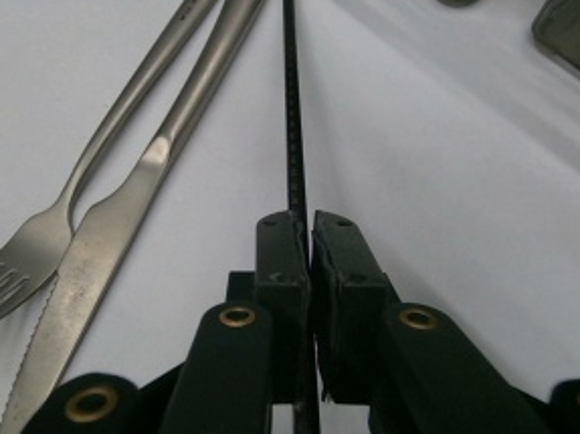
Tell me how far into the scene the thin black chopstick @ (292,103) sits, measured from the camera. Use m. 0.152
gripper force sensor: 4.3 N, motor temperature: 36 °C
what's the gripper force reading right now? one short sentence the gripper force is 4.3 N.
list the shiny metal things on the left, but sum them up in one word cutlery
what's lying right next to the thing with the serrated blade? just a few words a metal fork
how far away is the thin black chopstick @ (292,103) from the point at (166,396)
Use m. 0.112
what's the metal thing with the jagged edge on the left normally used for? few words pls cutting food
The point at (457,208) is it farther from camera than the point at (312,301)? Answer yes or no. yes
